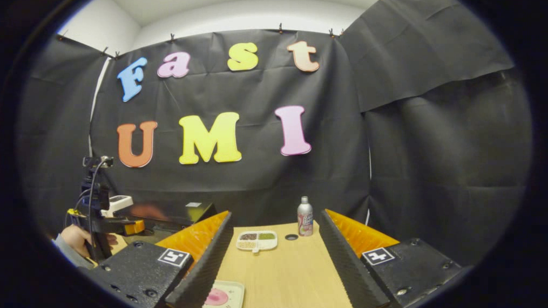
Query: Point (263,156) is less than 200 cm from camera, true? Answer in JSON.
Result: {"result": true}
Query: What's the range from the camera to point (245,231)? In centimetres, please. A rough figure will do. Answer in JSON.
Result: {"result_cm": 72}
Query: What depth would a depth sensor at the camera report for point (181,193)? In centimetres, please. A rough figure will do. Answer in JSON.
Result: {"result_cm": 84}
Query: How far into the scene is point (284,39), counting from the camera? In centimetres, please. A rough figure will do. Answer in JSON.
Result: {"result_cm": 95}
Query: What's the distance to point (298,119) from the camera position? In centimetres, please. A rough figure will do. Answer in JSON.
Result: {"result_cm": 90}
